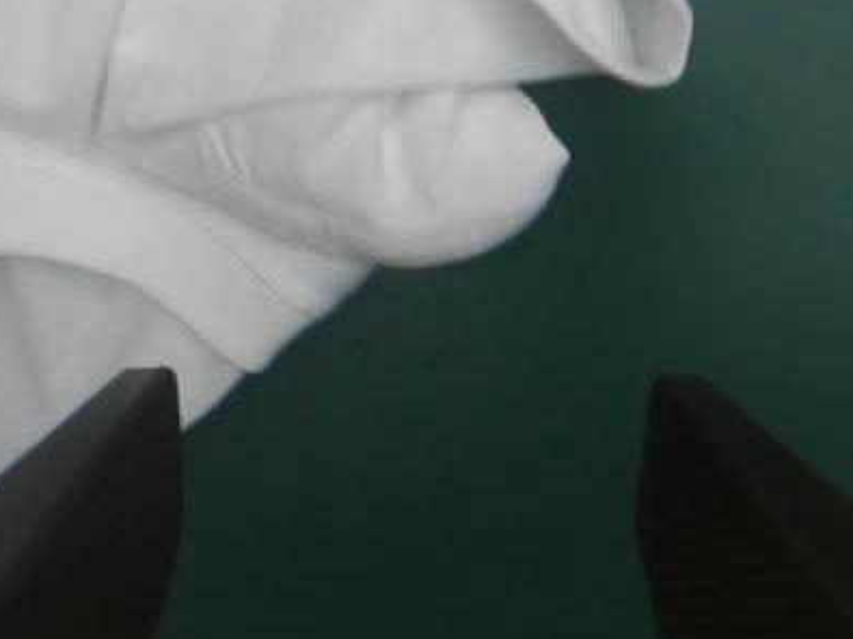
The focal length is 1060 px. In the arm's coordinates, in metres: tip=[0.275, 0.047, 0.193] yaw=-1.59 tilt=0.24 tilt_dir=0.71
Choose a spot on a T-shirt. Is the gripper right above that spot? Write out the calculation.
T-shirt: pixel (424, 173)
Going straight down, the gripper lands at: (488, 218)
Gap right in the image ≈ -0.015 m
Gap up in the image ≈ 0.010 m
Image right, in the arm's axes = (cos(yaw), sin(yaw)) = (cos(-1.59), sin(-1.59)) = (-0.019, -1.000)
Image up, in the arm's axes = (-sin(yaw), cos(yaw)) = (1.000, -0.019)
Move = gap right × image right + gap up × image up = -0.015 × (-0.019, -1.000) + 0.010 × (1.000, -0.019) = (0.010, 0.015) m
Target = tip + move = (0.275, 0.047) + (0.010, 0.015) = (0.285, 0.062) m
Length of the move = √(0.010² + 0.015²) = 0.018 m
Lined up (within 0.02 m)? 0.018 < 0.02, so yes
